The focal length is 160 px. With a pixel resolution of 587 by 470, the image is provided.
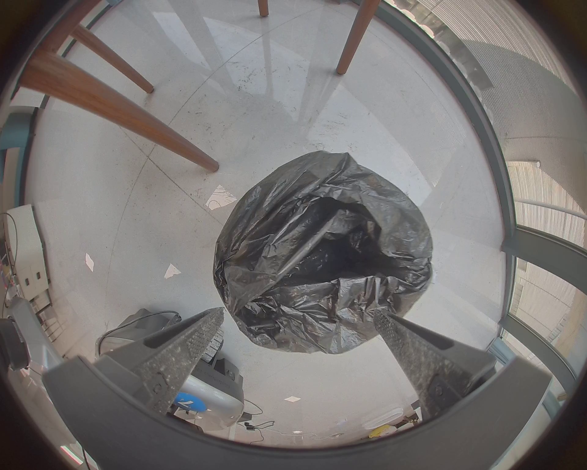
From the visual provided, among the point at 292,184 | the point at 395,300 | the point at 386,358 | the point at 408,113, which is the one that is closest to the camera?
the point at 292,184

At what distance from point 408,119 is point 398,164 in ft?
0.47

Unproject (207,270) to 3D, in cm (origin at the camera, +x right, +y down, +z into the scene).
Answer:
(-24.0, 9.9, 40.3)

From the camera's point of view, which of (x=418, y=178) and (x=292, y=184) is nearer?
(x=292, y=184)

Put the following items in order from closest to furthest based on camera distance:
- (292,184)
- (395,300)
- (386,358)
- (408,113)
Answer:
(292,184) → (395,300) → (408,113) → (386,358)

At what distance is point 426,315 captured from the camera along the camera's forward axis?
1.700 ft

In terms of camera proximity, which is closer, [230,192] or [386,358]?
[230,192]

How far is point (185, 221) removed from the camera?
0.37 meters

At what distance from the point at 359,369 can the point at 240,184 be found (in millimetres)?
898

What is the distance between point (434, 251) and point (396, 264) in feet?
1.52

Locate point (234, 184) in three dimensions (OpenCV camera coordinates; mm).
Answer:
(-143, -122, 363)

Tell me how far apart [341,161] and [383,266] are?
0.424 feet

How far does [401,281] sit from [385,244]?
0.209 ft

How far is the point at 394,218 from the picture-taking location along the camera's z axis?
5.36 inches

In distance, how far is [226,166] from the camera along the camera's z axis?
35.2cm

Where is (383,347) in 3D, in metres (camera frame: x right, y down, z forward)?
(0.393, 0.491, 0.545)

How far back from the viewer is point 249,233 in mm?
116

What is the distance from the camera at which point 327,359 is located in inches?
20.73

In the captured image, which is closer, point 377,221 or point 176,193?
point 377,221

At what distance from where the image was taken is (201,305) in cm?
42.9

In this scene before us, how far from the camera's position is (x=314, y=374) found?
555 mm

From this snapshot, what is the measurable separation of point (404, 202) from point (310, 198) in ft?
0.33

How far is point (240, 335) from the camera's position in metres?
0.47
